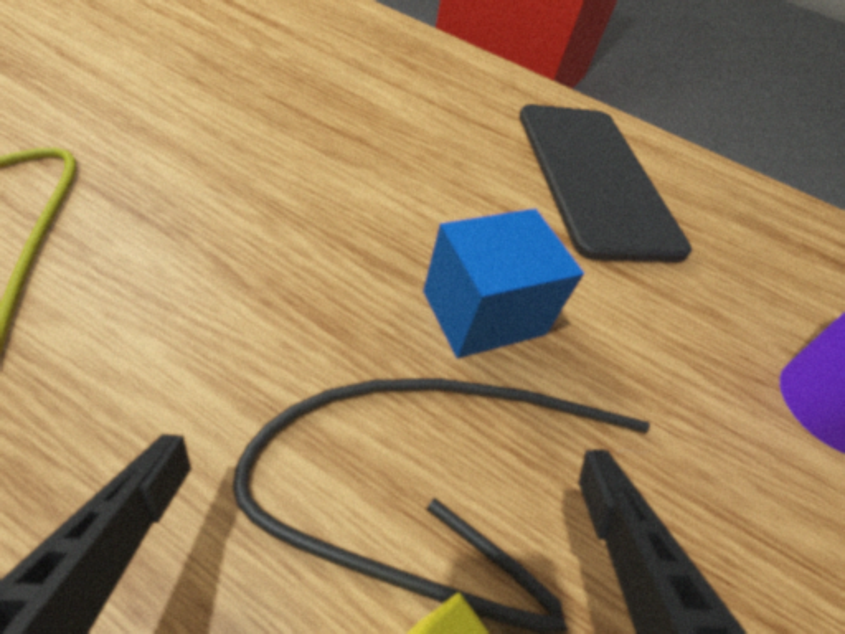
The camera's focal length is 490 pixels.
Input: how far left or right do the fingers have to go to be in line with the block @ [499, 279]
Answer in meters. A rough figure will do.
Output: Right 0.04 meters
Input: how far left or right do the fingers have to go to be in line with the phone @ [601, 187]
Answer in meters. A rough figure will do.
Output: Right 0.11 meters
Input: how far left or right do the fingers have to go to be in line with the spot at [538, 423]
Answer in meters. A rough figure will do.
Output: Right 0.06 meters
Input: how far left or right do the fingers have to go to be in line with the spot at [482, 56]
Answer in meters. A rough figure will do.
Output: Right 0.05 meters
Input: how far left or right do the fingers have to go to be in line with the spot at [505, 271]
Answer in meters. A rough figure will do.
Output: Right 0.04 meters
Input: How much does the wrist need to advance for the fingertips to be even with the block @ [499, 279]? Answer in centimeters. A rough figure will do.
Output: Approximately 7 centimeters
